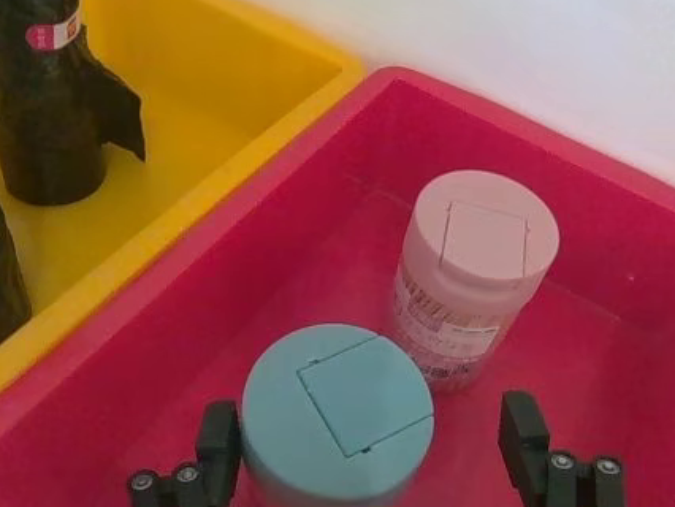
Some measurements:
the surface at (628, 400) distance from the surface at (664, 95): 12.2 cm
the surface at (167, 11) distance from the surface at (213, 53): 3.2 cm
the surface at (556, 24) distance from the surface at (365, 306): 14.0 cm
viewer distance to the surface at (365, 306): 27.6 cm
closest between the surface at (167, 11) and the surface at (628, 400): The surface at (628, 400)
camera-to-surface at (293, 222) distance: 25.2 cm
